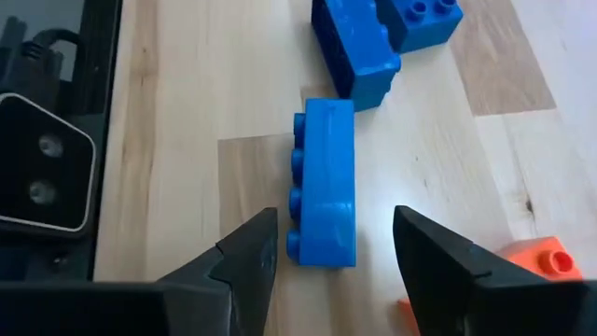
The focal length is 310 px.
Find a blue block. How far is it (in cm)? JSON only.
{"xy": [322, 243], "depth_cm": 10.5}
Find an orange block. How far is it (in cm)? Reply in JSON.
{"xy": [539, 255], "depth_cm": 11.2}
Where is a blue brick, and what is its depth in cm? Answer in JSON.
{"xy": [422, 21], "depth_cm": 15.0}
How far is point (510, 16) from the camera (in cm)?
17.2
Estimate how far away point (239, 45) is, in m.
0.166
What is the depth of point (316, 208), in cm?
10.7
